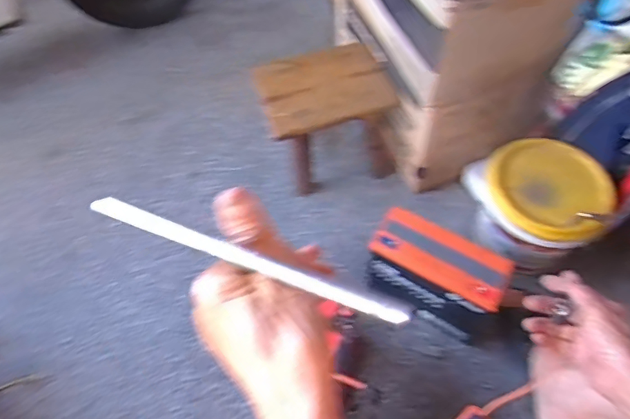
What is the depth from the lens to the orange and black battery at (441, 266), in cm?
73.4
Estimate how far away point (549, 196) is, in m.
0.705
